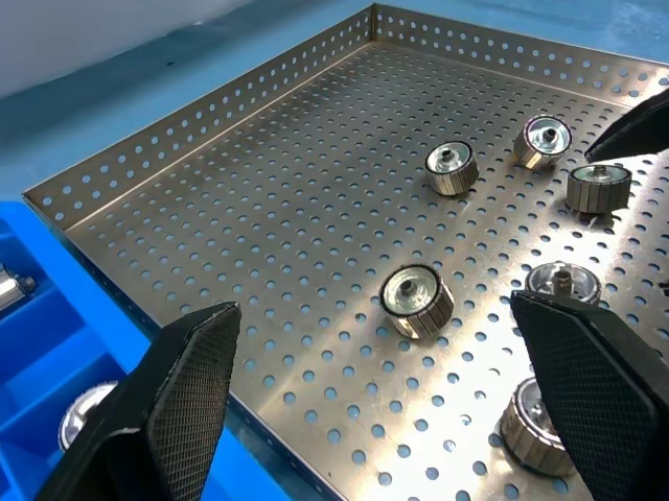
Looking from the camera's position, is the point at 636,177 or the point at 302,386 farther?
the point at 636,177

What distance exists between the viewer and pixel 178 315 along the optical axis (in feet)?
0.840

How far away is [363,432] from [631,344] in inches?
6.07

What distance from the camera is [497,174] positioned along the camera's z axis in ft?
1.055

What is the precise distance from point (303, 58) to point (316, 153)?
136 millimetres

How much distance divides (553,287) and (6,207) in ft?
1.045

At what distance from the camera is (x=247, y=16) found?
542mm

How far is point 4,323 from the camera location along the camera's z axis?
8.29 inches

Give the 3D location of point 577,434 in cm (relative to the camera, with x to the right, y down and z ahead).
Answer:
(4.5, 3.4, 7.7)

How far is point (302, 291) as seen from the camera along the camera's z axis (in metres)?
0.260

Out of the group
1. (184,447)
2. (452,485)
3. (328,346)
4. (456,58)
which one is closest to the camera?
(184,447)

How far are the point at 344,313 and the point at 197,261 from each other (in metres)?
0.110

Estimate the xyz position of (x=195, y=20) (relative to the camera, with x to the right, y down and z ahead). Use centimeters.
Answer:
(-18.5, -30.8, 53.9)

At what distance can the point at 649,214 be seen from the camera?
0.945 ft

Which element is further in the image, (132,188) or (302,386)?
(132,188)

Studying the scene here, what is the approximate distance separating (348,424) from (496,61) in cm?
38.0

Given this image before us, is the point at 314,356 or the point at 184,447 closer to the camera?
the point at 184,447

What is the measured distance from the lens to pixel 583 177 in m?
0.279

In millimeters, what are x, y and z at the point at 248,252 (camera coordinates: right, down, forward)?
(-60, -1, 284)

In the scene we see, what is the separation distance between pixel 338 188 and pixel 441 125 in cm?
11.9

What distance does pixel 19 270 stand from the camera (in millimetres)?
255

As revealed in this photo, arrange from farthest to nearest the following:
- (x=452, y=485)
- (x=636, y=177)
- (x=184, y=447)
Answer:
(x=636, y=177) → (x=452, y=485) → (x=184, y=447)

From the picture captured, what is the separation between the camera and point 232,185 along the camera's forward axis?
32.9cm
